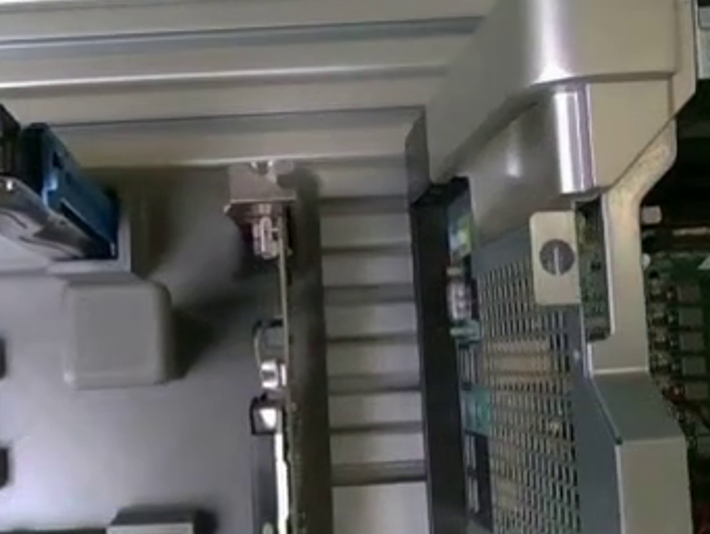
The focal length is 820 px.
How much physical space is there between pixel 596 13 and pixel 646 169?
4.2 centimetres

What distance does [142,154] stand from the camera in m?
0.366

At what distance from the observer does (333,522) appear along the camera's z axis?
35.3 cm

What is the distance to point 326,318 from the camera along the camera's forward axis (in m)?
0.366

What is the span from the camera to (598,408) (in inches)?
8.18

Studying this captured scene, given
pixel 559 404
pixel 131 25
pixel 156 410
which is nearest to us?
pixel 559 404

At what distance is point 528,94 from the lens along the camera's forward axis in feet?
0.711

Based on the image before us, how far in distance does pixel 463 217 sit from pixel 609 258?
0.115 m

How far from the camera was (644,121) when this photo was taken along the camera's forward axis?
0.211 m

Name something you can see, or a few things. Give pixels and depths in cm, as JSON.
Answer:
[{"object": "gpu", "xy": [272, 443], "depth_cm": 27.7}]

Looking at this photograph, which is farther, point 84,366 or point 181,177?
point 181,177

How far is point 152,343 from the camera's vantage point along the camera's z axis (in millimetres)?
213

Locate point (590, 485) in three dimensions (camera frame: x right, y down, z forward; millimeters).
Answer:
(60, 56, 214)

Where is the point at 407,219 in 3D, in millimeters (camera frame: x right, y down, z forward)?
(23, -21, 375)

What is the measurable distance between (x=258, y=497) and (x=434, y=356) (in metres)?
0.108

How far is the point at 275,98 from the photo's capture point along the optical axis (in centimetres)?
37.5

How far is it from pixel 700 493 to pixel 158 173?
0.882ft

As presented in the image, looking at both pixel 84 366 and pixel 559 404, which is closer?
pixel 84 366
